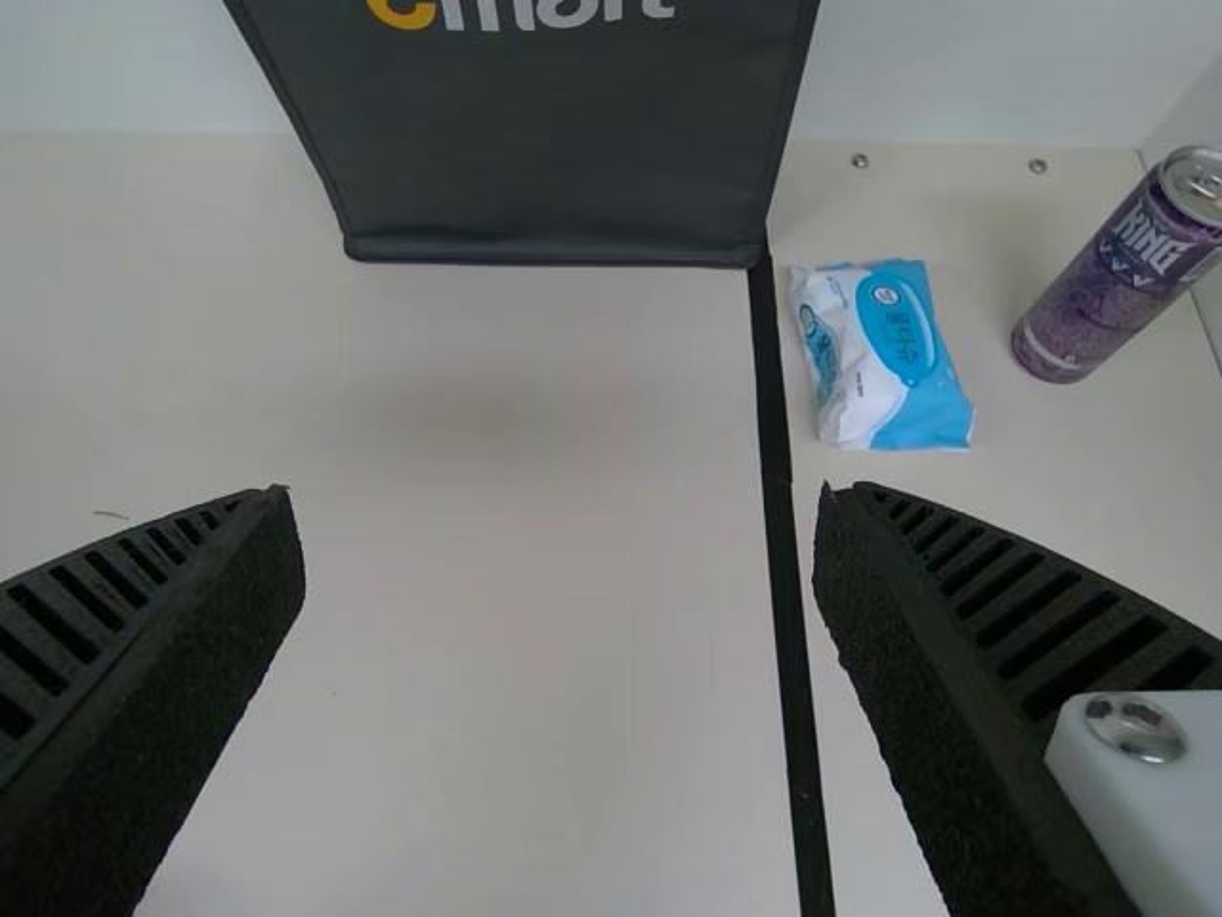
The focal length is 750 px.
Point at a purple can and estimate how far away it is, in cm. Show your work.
Position in the image: (1127, 266)
Edges: (1094, 235), (1172, 303)
Span in the image = √((1172 − 1094)² + (303 − 235)²) = 103 px
Physical span ≈ 5.6 cm
Depth = focal length × physical span / span in the image = 750 × 5.6 / 103 = 40.8 cm
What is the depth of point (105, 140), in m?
0.589
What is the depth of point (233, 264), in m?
0.537
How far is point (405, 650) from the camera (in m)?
0.423
